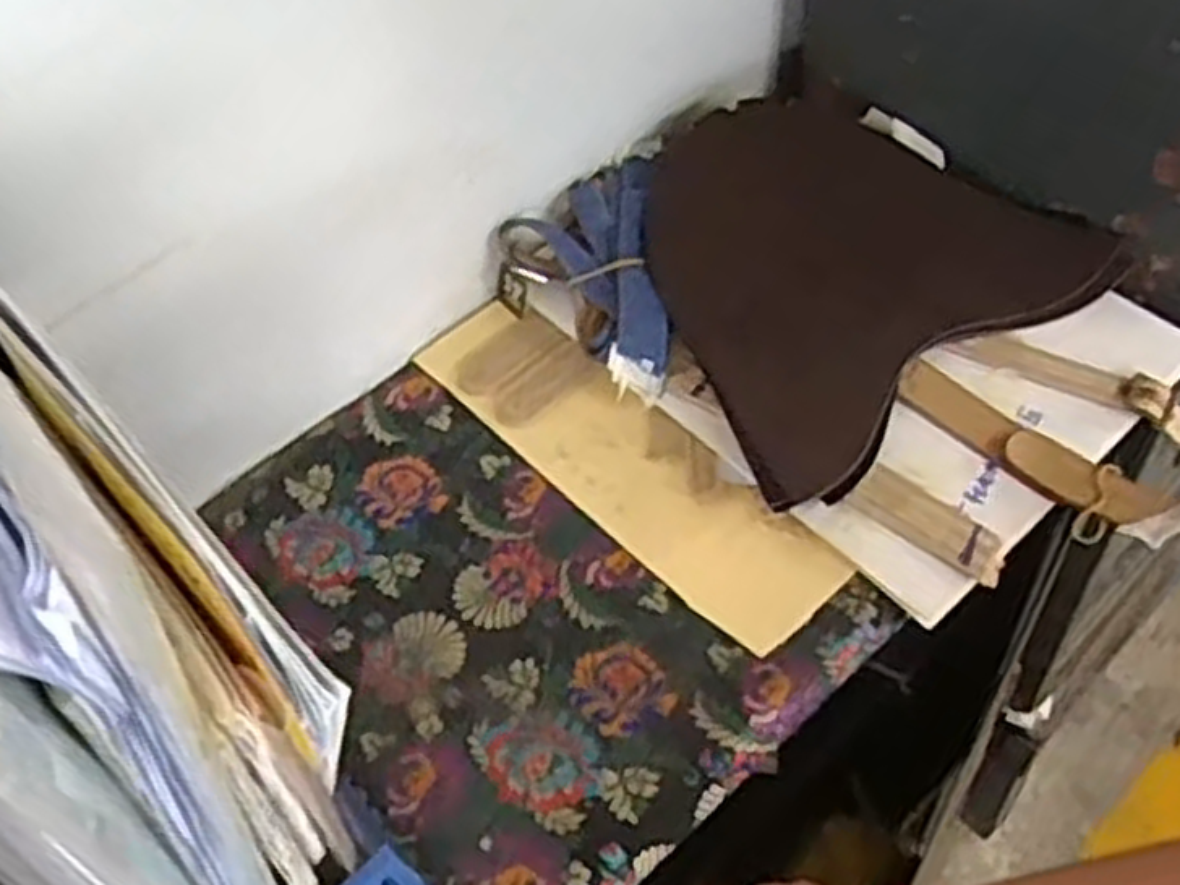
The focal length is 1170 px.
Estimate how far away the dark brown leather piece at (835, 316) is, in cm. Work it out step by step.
Opposite edges: (766, 503), (1113, 231)
Actual size ~ 27.2 cm
Apparent size = sqrt((1113 - 766)**2 + (503 - 231)**2) = 441 px
Depth = focal length * actual size / apparent size = 1170 * 27.2 / 441 = 72.2 cm
